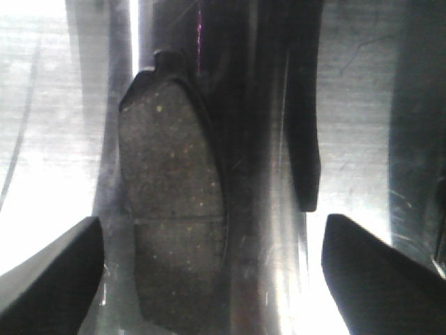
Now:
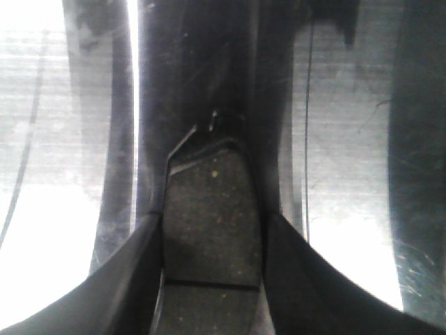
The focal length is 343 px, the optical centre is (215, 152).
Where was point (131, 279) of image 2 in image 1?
on the gripper
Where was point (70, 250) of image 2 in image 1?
[64, 189]
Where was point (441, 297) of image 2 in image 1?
[422, 242]
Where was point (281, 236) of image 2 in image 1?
on the gripper
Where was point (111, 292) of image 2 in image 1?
on the gripper
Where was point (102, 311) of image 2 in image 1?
on the gripper
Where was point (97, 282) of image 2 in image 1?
on the gripper
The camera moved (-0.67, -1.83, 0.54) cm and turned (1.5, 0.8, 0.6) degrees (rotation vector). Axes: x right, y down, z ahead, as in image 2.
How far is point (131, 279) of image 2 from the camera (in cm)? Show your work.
Same point in image 1: it moves with the camera, so can't triangulate
Depth ≈ 7.7 cm
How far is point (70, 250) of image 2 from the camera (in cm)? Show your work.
Same point in image 1: (64, 189)
Lens distortion: small
With the camera's turn undone = (64, 189) rotated by (-1.5, -0.8, -0.6) degrees = (58, 200)
Disparity in y = 200 − 250 = -50 px
Pixels from centre = 200 − 152 = 48 px
Depth = (focal length × move down − pixels from centre × move ahead) / disparity = (343 × (-1.83) − 48 × 0.54) / (-50) = (-627.69 − 25.92) / (-50) = -653.61 / (-50) = 13.1 cm
